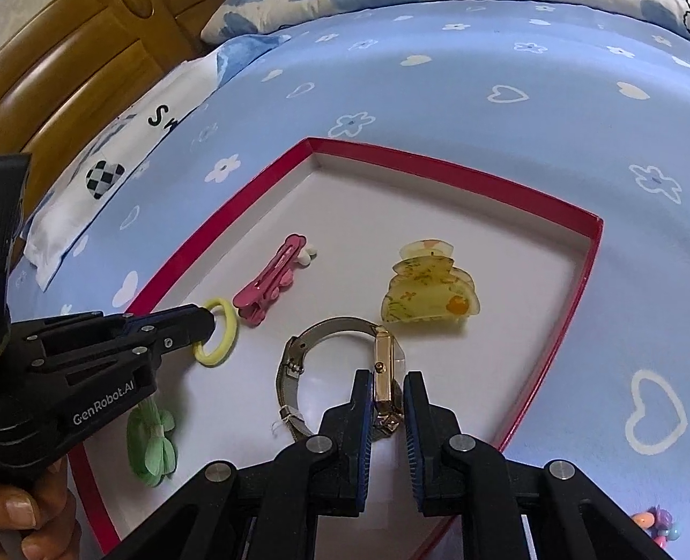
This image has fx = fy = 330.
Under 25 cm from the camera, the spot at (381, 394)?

Yep.

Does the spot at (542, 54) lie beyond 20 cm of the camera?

Yep.

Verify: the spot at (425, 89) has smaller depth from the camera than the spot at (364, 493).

Nope.

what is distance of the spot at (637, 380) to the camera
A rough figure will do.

9 cm.

